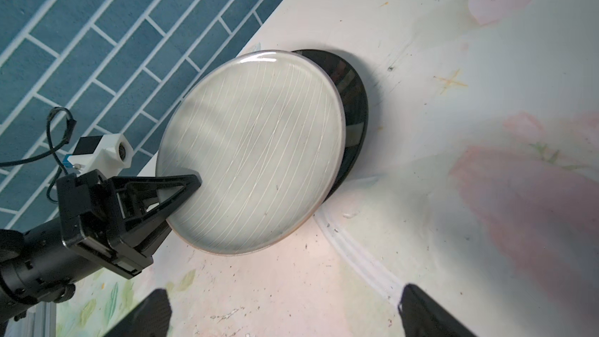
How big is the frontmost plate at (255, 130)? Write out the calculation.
True size ≈ 19.2 cm
Edge pixels: (180, 236), (321, 69)
Size in the image = √((321 - 180)² + (236 - 69)²) = 219 px
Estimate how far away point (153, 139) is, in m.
0.482
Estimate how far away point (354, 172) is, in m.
0.245
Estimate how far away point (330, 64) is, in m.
0.289
